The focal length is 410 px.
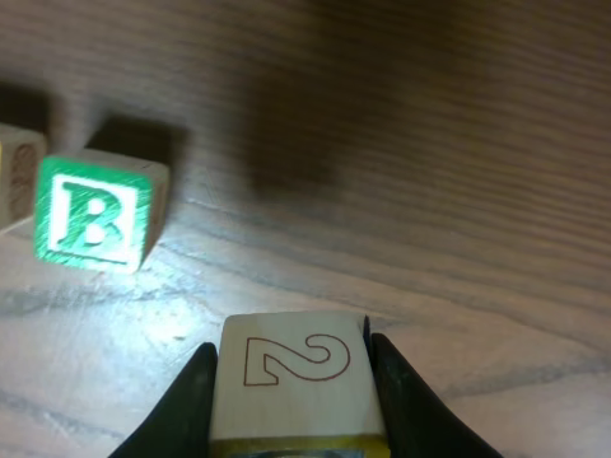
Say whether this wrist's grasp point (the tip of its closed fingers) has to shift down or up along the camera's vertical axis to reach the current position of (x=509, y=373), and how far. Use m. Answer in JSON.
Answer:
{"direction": "down", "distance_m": 0.029}

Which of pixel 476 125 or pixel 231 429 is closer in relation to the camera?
pixel 231 429

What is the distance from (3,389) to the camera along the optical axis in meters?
0.152

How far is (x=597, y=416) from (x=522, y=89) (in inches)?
6.24

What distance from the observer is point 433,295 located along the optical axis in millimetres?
171

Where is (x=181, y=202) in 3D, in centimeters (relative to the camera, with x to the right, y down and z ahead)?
(-4.4, -0.9, 14.5)

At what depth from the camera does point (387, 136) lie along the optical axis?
0.151 m

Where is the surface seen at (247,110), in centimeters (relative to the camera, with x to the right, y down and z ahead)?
(-2.0, -4.1, 14.1)

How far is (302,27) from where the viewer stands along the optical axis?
0.448ft

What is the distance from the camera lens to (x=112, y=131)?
0.444ft

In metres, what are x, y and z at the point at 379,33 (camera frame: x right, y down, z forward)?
(0.025, -0.067, 0.141)

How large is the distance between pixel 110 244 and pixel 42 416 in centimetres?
9.5

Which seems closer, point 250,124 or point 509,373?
point 250,124

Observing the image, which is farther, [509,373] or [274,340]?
[509,373]

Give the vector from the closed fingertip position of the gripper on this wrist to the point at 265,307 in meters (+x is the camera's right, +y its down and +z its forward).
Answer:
(-0.011, -0.004, 0.066)

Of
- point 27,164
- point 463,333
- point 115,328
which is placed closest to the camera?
point 27,164

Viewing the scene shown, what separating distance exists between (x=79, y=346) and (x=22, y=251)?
4.2 cm

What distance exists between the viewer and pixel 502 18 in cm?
14.6

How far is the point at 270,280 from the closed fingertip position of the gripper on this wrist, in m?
0.065

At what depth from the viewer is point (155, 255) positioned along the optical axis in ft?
0.487

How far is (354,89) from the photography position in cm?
14.5

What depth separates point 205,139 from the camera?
0.462ft

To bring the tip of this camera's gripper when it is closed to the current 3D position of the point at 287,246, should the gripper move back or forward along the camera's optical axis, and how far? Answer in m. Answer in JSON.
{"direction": "forward", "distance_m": 0.060}

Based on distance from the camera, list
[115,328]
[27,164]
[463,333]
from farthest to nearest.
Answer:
[463,333] → [115,328] → [27,164]

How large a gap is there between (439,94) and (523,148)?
0.040 m

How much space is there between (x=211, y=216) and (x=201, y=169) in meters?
0.017

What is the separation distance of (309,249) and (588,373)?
0.474 ft
